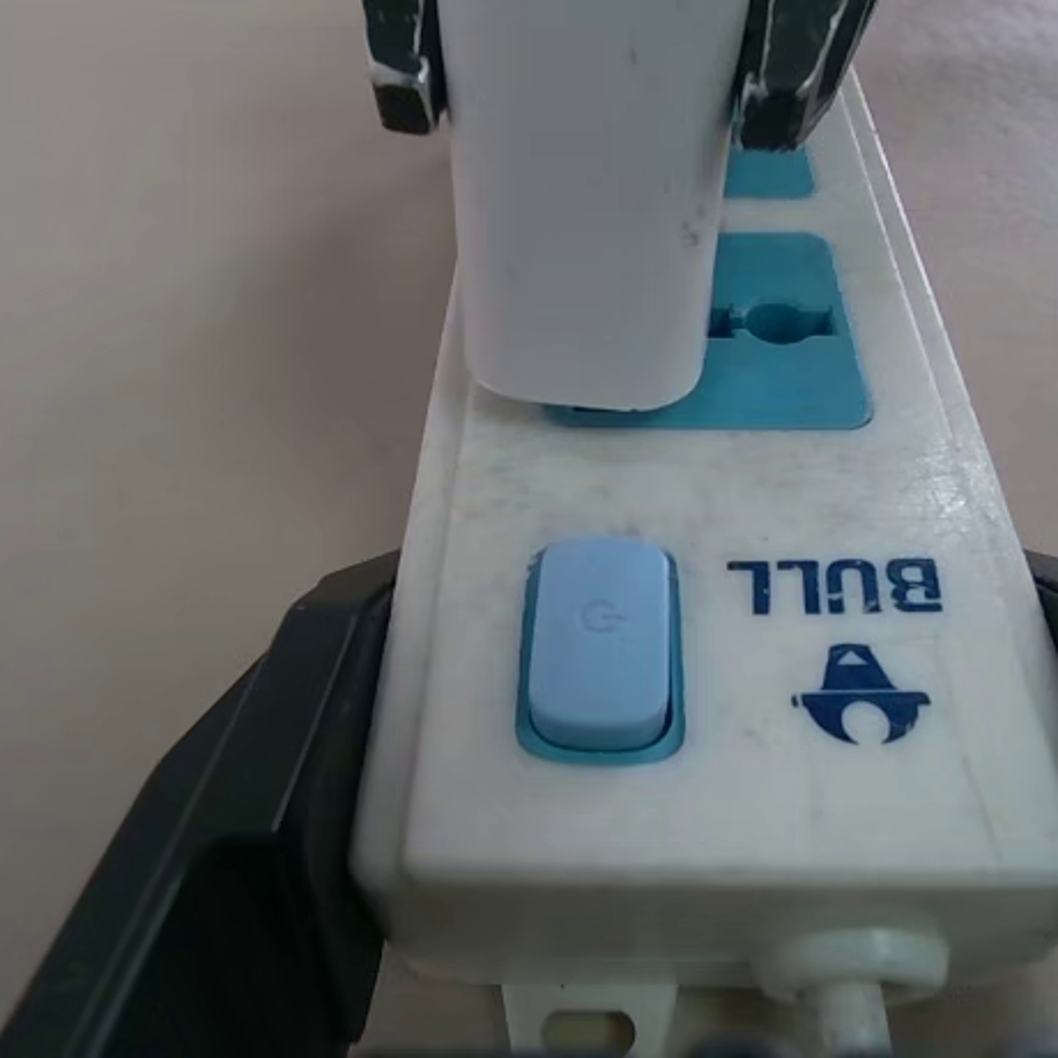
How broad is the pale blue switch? 1.1 cm.
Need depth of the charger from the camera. 7.5 cm.
